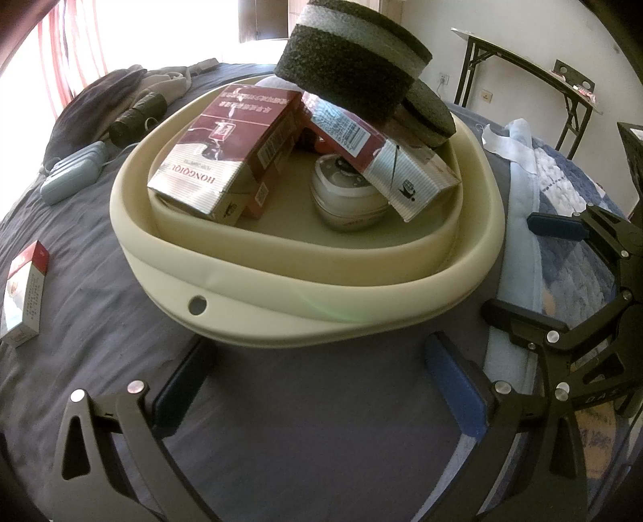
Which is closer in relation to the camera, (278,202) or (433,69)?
(278,202)

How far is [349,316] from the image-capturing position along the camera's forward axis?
0.071 metres

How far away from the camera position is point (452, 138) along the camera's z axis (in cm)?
16.9

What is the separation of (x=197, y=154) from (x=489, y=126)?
13.87 inches

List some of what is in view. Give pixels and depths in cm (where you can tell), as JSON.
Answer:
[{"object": "grey-blue case", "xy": [72, 172]}, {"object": "cream basin", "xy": [281, 257], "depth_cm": 8.9}, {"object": "folding table", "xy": [542, 72]}, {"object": "black roll", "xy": [136, 117], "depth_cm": 18.1}, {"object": "white band", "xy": [361, 31]}, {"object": "flatter foam disc", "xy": [430, 108], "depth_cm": 13.7}]

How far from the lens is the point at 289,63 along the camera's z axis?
0.070 meters

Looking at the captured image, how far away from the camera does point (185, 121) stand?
145mm

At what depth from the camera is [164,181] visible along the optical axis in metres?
0.094

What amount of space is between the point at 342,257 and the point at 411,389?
2.87 inches

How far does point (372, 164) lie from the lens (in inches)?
4.02

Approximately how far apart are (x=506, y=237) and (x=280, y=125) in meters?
0.177

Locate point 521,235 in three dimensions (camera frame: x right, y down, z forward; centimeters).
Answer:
(16.2, -2.1, 15.2)

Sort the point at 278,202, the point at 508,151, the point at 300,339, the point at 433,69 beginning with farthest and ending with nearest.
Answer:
the point at 433,69
the point at 508,151
the point at 278,202
the point at 300,339

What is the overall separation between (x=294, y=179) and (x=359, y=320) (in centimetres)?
10.0

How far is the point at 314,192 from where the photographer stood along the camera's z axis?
12.0 cm

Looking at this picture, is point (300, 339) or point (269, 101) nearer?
point (300, 339)

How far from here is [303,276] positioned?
91mm

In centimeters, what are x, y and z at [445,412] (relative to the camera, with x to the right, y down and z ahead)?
(6.1, 7.4, 9.4)
